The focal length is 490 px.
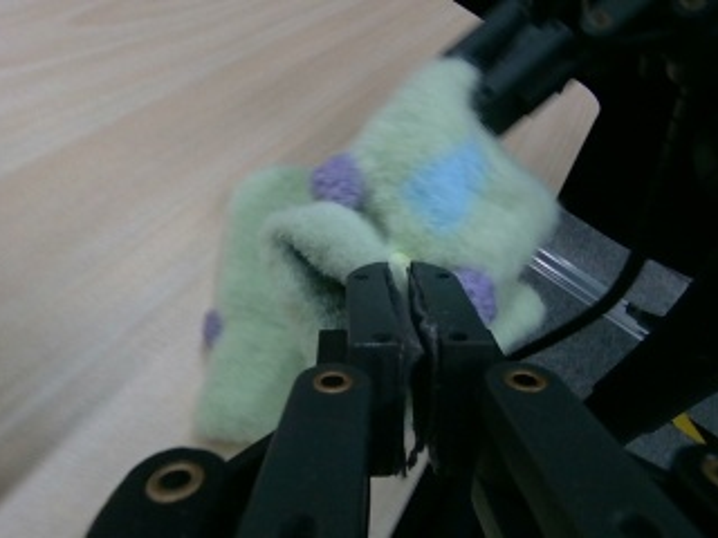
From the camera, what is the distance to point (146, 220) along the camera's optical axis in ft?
0.63

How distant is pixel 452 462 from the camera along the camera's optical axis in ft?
0.25

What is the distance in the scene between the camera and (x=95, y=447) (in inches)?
5.63

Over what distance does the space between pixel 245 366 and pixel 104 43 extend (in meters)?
0.20

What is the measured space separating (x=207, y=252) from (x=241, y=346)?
61 mm

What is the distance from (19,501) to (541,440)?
0.14 m

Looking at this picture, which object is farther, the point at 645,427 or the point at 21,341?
the point at 645,427

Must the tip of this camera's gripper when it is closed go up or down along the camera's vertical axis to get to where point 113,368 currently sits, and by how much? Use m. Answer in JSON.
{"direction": "down", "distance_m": 0.025}

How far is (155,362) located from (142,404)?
0.01 metres

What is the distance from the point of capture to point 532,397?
0.06m

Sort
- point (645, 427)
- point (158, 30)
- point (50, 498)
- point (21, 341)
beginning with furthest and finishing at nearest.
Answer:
1. point (645, 427)
2. point (158, 30)
3. point (21, 341)
4. point (50, 498)

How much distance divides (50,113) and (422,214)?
0.18m

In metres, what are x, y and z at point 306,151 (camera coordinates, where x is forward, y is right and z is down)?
(0.247, -0.027, -0.060)

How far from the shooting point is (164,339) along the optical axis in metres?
0.17

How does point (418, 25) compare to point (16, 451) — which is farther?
point (418, 25)

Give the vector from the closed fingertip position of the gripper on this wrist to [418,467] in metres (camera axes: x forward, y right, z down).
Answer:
(0.058, 0.011, 0.063)

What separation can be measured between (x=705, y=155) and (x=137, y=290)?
0.30 meters

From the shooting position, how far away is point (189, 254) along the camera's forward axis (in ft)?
0.62

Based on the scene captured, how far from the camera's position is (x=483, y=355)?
72 mm

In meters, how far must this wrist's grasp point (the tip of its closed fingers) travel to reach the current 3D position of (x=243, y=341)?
0.06

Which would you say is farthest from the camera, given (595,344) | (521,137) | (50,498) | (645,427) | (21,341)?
(595,344)

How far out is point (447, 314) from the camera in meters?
0.08

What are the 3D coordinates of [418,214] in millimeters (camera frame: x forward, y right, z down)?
(127, 16, -14)

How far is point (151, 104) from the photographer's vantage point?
0.754 ft

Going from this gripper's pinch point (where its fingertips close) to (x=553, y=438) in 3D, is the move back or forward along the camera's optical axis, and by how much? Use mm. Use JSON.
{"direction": "back", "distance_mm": 58}

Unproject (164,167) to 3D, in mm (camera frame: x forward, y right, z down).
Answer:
(211, -84, -44)

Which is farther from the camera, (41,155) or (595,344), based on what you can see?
(595,344)
